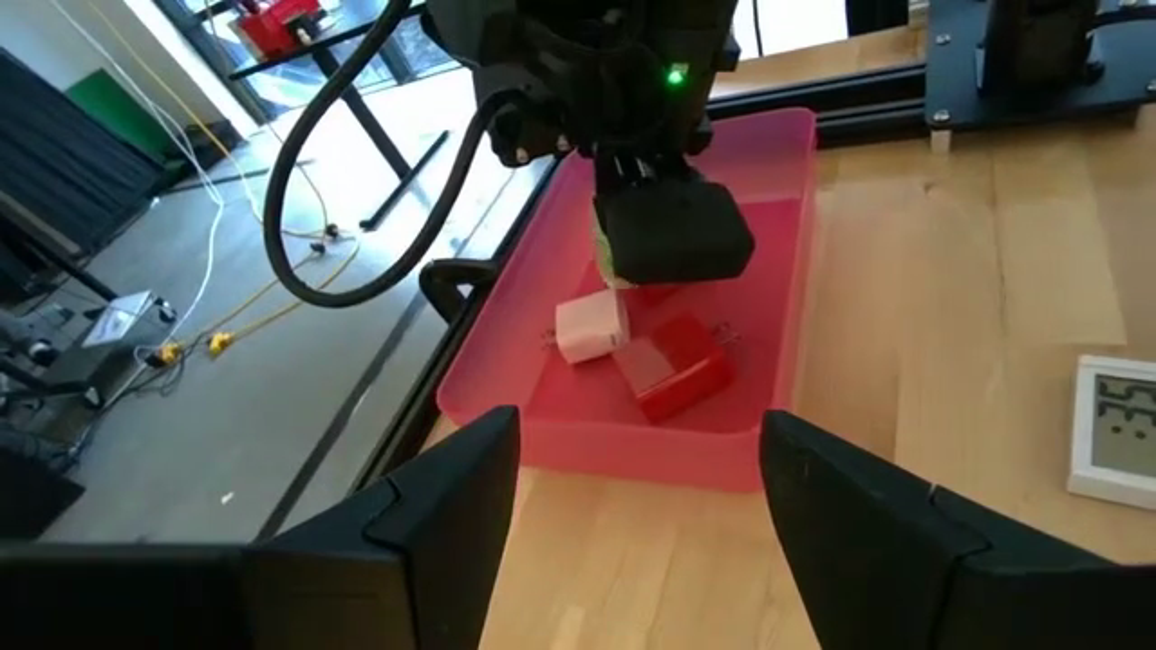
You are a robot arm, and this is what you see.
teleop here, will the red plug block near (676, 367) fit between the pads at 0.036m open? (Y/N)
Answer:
N.
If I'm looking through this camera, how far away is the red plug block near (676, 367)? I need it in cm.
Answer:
32.8
